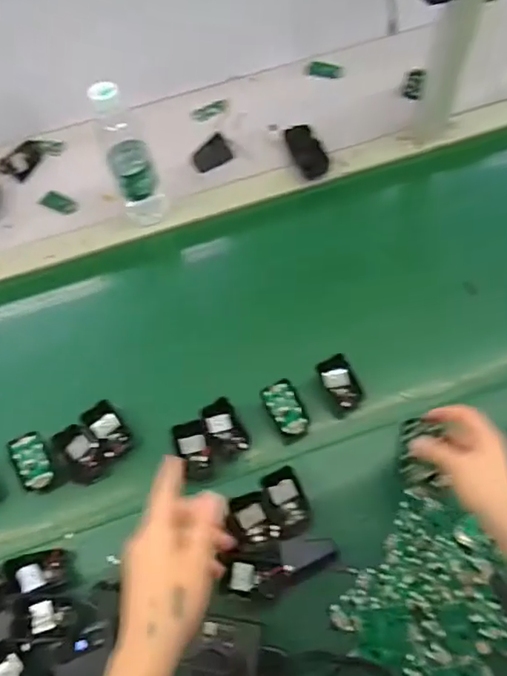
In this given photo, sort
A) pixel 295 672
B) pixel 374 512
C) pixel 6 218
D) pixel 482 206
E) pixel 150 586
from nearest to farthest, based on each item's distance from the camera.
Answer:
pixel 150 586 → pixel 295 672 → pixel 374 512 → pixel 482 206 → pixel 6 218

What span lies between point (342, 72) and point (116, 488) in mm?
797

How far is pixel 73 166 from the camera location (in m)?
0.926

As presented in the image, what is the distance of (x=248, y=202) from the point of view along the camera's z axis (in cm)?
86.1

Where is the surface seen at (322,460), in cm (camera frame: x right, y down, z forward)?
(8.5, 15.2, 67.4)

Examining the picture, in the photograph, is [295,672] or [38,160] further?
[38,160]

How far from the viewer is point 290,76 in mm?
1011

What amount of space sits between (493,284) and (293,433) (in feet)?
1.174

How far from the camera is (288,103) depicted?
3.144 feet

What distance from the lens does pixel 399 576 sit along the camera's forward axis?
61.4 centimetres

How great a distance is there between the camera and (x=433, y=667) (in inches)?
22.69

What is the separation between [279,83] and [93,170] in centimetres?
38.2

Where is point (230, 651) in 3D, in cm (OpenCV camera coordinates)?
(-2.3, 31.9, 55.2)

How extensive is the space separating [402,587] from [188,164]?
68.9cm

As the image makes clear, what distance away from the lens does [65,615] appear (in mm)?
597

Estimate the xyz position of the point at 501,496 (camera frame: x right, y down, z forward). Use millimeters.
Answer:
(228, 146, 500)

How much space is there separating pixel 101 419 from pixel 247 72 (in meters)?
0.737

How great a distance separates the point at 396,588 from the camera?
0.610m

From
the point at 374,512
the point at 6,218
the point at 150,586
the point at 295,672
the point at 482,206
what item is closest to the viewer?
the point at 150,586

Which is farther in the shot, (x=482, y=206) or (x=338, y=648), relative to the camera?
(x=482, y=206)

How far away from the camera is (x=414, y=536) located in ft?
2.051

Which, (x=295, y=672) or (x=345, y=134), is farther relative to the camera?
(x=345, y=134)

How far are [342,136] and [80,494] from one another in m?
0.676
